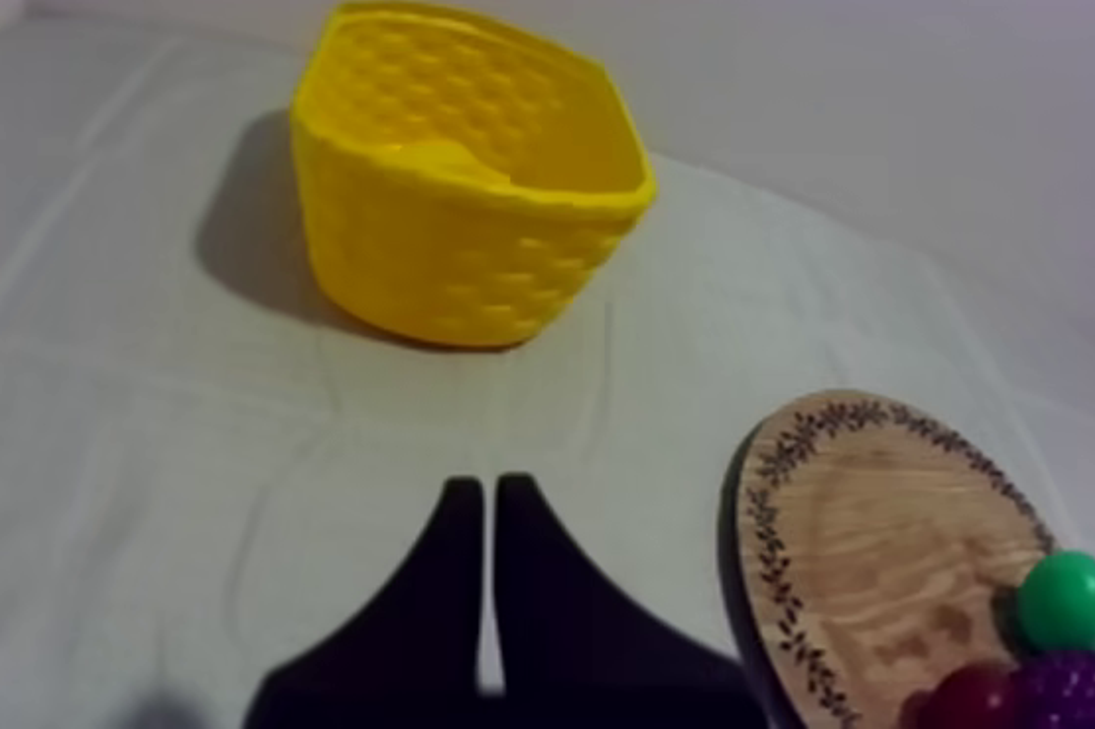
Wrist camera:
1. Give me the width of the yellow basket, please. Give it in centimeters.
17.4 centimetres
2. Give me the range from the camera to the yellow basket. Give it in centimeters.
35.8 centimetres
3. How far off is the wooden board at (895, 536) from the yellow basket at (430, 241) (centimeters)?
33.0 centimetres
